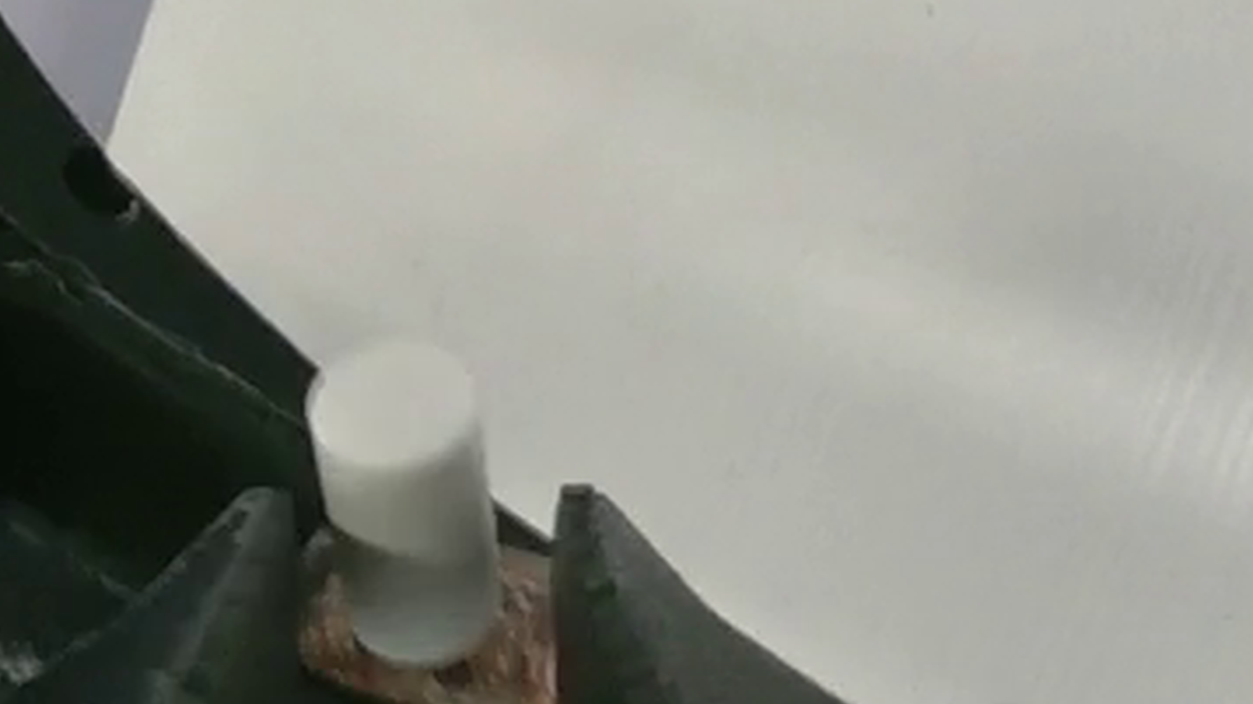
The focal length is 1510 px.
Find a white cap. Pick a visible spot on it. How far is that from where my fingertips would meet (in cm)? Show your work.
Where the fingertips would meet: pixel (427, 526), depth ≈ 14.9 cm
White cap: pixel (390, 411), depth ≈ 13.7 cm
Forward = object depth - fingertip depth = 13.7 - 14.9 = -1.2 cm
Right of the fingertips ≈ -0.3 cm
Down from the fingertips ≈ -1.2 cm
Total distance = sqrt(forward^2 + right^2 + down^2) = sqrt((-1.2)^2 + (-0.3)^2 + (-1.2)^2) = 1.7 cm
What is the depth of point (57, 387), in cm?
16.8
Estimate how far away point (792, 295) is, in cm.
40.5
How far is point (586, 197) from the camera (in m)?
0.462
